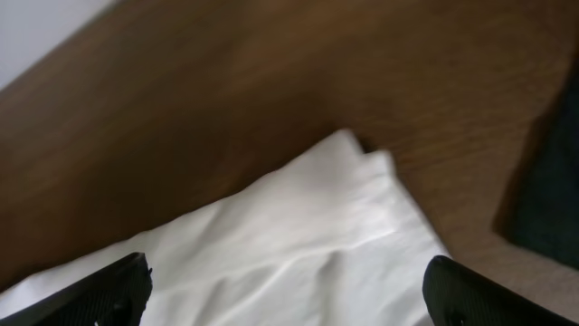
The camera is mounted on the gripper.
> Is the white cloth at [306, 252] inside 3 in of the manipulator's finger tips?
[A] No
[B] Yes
[A] No
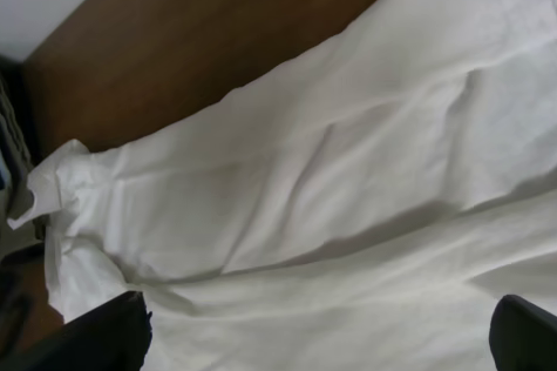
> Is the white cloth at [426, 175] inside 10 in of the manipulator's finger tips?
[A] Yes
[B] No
[A] Yes
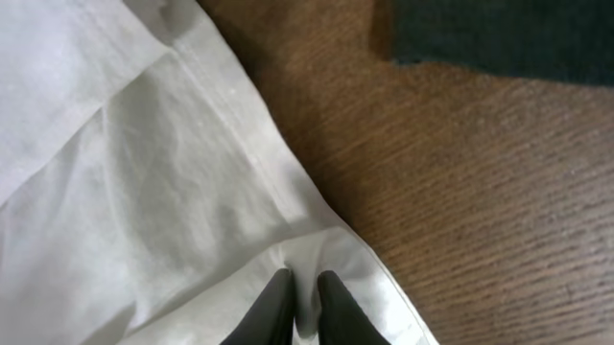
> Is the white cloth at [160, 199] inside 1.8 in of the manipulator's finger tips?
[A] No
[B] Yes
[A] No
